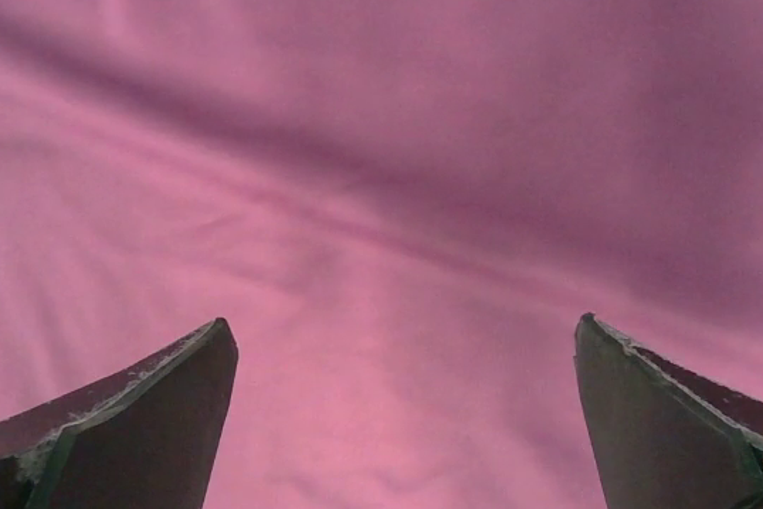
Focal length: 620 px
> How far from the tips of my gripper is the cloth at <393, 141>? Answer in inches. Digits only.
3.0
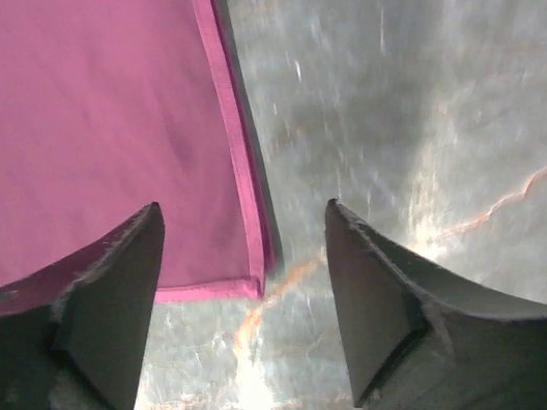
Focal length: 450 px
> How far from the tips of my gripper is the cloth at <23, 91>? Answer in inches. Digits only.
6.0
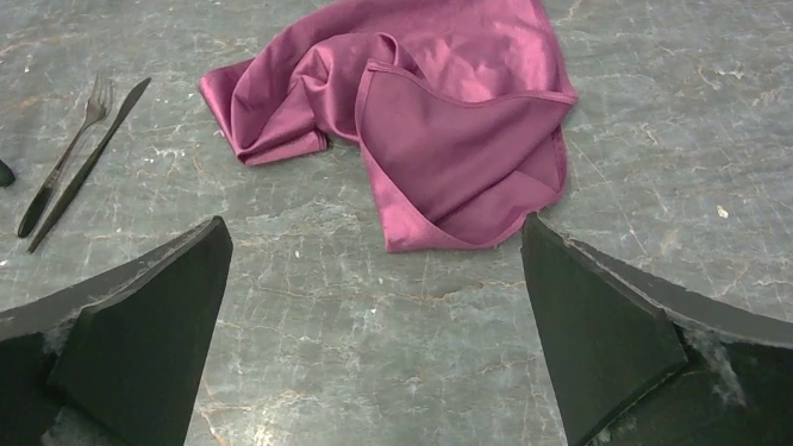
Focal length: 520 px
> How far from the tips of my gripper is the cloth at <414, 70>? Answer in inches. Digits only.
12.6
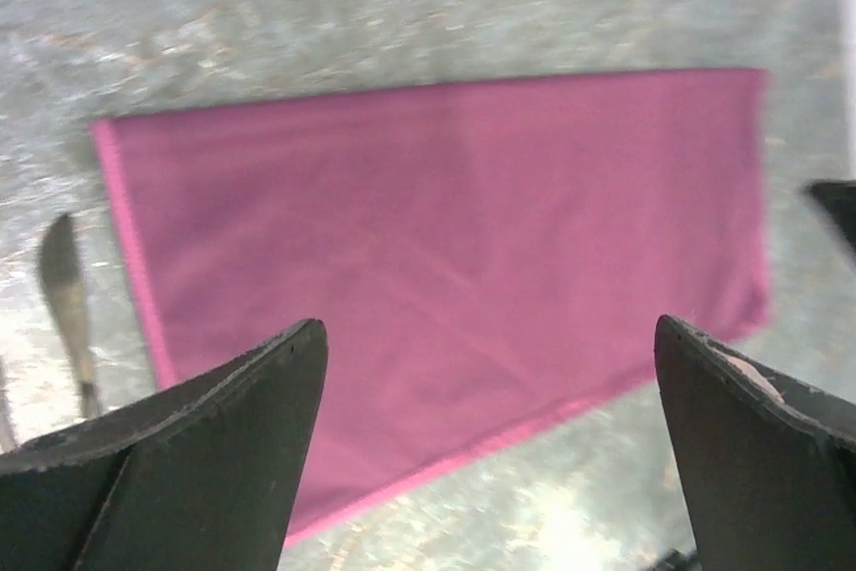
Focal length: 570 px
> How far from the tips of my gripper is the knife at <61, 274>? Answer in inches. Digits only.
8.6
